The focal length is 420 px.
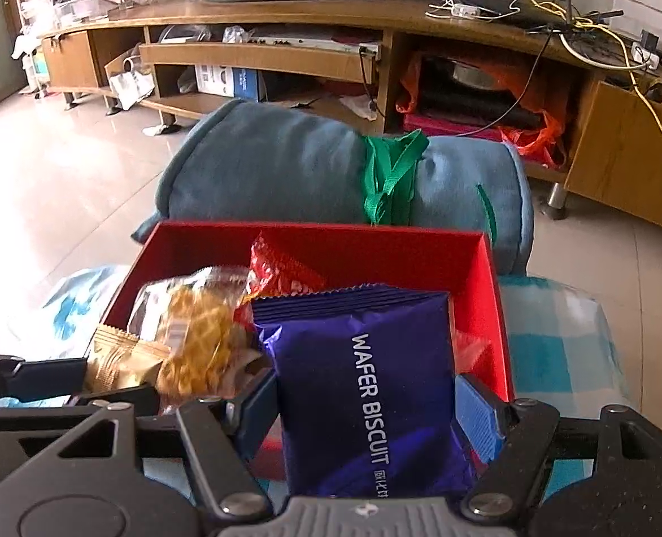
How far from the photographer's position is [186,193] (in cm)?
35.0

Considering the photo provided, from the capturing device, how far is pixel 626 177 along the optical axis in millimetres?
617

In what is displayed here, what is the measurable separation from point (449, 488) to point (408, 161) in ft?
0.964

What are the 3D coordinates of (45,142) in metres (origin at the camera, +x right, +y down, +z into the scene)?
(-1.094, -0.482, 1.281)

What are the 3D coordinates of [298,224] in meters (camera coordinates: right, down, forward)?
(-0.026, -0.034, 0.328)

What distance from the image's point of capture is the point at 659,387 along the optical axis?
0.542 meters

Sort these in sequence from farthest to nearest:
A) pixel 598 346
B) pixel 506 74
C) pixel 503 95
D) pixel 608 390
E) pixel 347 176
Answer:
pixel 503 95, pixel 506 74, pixel 347 176, pixel 598 346, pixel 608 390

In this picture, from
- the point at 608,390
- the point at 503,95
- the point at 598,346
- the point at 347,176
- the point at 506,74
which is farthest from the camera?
the point at 503,95

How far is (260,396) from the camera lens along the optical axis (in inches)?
4.44

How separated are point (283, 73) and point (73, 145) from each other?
815 mm

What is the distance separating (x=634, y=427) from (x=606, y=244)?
0.897 meters

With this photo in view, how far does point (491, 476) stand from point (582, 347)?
304 mm

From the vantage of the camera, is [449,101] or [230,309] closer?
[230,309]

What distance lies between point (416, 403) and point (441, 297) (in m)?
0.038

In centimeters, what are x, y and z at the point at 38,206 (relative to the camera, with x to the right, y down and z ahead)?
(-84.1, -18.1, 98.5)

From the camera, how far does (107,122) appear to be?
1.297 m

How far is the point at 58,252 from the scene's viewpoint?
0.833m

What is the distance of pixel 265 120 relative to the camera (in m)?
0.419

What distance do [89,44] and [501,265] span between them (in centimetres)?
146.1

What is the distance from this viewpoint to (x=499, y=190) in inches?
14.41

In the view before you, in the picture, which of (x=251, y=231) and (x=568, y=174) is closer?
(x=251, y=231)

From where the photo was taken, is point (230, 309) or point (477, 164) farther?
point (477, 164)

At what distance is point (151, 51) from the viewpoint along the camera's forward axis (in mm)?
943
